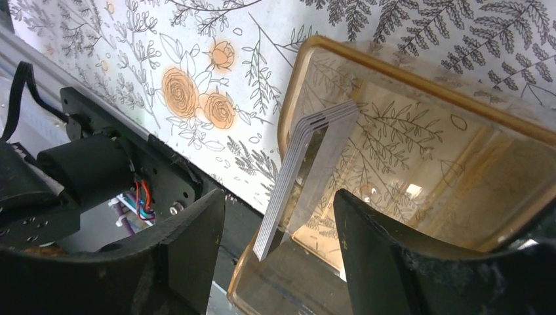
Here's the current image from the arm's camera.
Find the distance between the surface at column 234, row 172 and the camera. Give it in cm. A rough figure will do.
It's roughly 22 cm from the lens.
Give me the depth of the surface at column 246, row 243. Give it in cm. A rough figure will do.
About 25 cm.
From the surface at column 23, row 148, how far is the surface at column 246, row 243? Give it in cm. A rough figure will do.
Straight line: 20 cm.
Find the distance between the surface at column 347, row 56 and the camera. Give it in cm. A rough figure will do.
It's roughly 8 cm from the lens.
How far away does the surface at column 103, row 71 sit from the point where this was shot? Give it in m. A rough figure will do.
0.26 m, roughly.
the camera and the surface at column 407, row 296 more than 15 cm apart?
No
